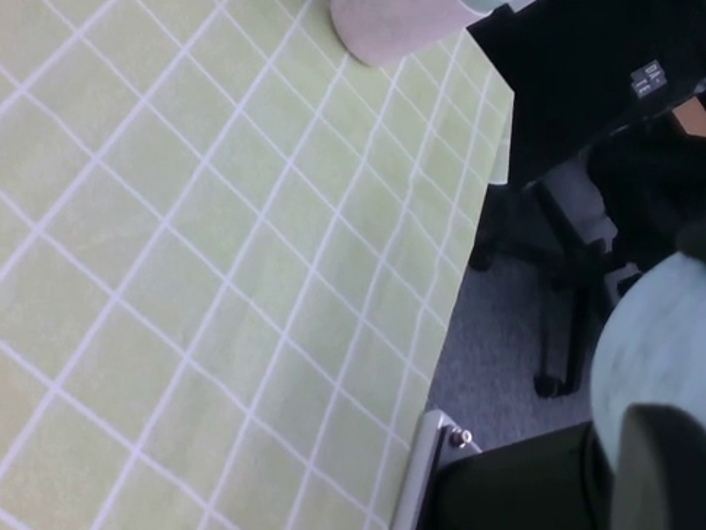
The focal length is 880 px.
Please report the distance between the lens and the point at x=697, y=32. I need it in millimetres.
Approx. 997 mm
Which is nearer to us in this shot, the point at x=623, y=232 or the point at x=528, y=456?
The point at x=528, y=456
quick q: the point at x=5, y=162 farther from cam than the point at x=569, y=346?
Nope
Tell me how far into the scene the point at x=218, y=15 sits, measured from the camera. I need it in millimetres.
Approx. 440 mm
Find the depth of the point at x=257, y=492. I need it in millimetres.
Approx. 362 mm
